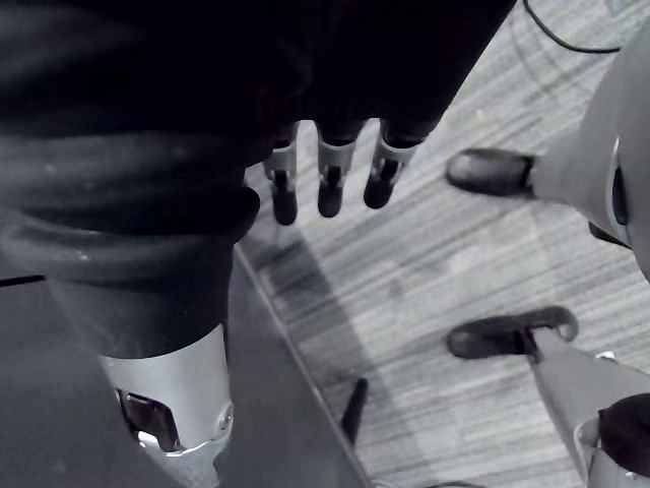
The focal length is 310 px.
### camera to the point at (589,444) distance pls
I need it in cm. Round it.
25 centimetres

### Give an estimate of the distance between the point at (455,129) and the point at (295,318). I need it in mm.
456 millimetres

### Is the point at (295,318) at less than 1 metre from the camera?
yes

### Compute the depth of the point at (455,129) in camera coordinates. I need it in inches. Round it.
20 inches

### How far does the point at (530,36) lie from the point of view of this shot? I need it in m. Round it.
0.46 metres

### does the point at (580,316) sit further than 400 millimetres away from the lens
yes

